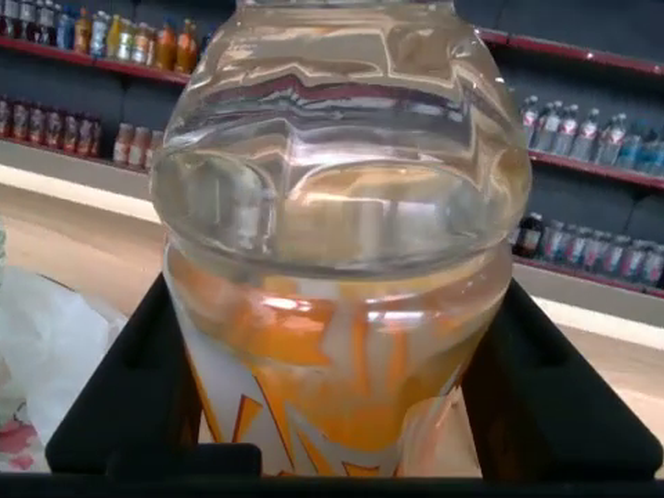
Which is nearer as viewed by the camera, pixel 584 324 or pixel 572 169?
pixel 584 324

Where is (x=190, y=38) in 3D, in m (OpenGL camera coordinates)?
(-0.561, 0.835, -1.748)

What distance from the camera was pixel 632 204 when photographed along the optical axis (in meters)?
1.893

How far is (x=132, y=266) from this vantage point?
1.825 feet

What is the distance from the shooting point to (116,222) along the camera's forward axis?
21.53 inches

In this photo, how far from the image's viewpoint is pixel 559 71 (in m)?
1.782

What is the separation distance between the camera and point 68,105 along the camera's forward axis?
192.8 centimetres

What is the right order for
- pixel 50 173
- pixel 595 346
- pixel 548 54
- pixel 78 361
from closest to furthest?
pixel 78 361 → pixel 50 173 → pixel 595 346 → pixel 548 54

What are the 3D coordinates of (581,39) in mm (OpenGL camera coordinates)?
(929, 786, -1771)

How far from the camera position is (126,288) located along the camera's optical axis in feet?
1.843

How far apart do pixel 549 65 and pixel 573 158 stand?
1.193 ft

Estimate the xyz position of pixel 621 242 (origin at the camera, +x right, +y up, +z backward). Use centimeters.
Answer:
(109.5, 2.4, -181.1)

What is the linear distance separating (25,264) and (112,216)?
0.149 metres

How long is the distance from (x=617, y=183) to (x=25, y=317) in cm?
206.8

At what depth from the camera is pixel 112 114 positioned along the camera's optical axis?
1945mm

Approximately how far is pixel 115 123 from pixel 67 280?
64.53 inches

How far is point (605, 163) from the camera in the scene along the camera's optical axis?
1.826m

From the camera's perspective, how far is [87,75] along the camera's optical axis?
1895 millimetres

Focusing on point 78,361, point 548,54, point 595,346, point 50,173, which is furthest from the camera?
point 548,54

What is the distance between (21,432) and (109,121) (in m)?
1.919

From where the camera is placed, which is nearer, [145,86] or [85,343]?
[85,343]

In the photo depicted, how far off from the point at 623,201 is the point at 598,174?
0.569 feet

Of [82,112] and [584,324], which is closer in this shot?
[584,324]
